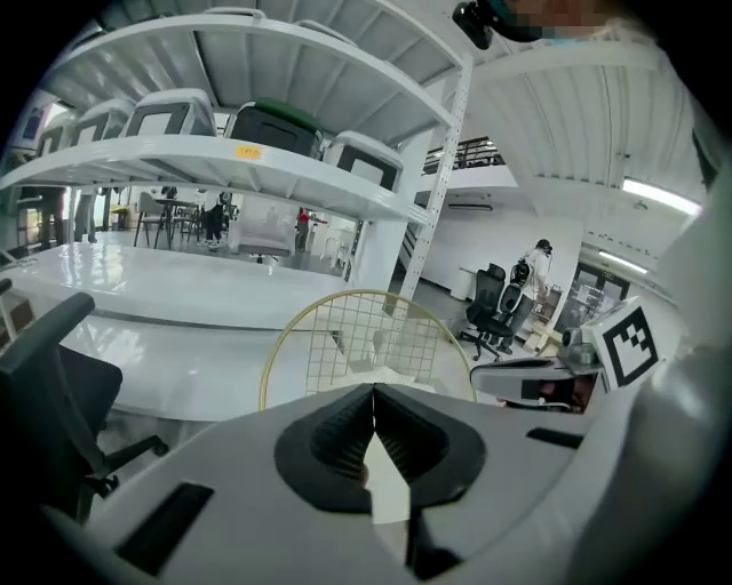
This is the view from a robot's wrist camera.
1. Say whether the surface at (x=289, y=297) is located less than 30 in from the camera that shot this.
Yes
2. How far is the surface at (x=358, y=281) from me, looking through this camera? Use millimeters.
Roughly 1053 mm.
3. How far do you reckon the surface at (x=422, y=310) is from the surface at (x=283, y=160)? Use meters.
Just about 0.553 m.
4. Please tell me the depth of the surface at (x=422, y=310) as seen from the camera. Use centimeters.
Roughly 53.3 cm from the viewpoint.
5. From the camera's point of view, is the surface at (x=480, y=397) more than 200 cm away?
No
